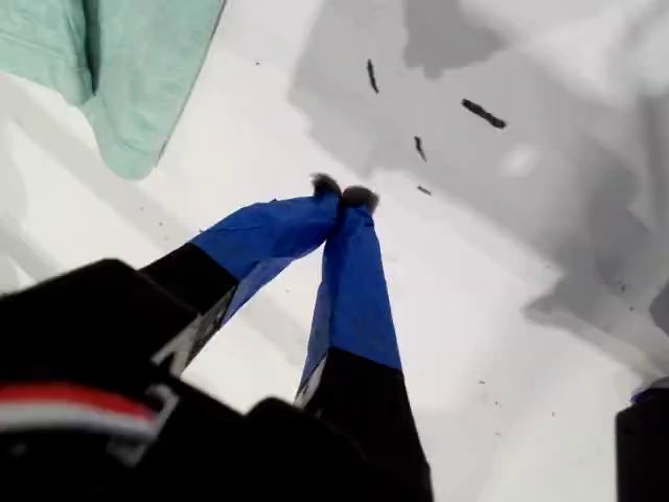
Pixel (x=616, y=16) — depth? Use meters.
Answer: 0.154 m.
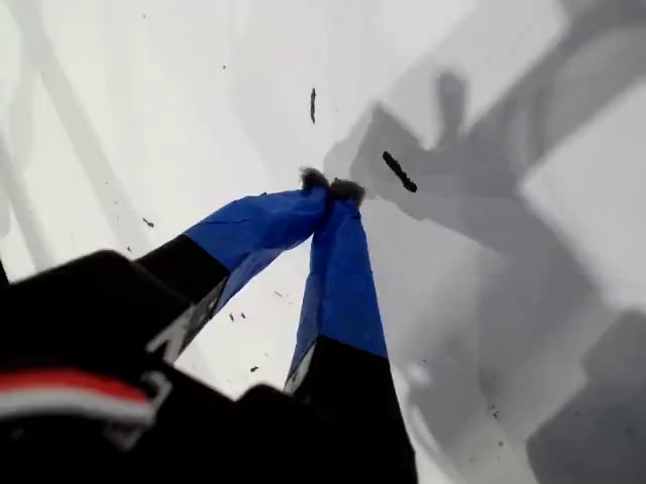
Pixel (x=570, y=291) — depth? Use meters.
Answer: 0.143 m.
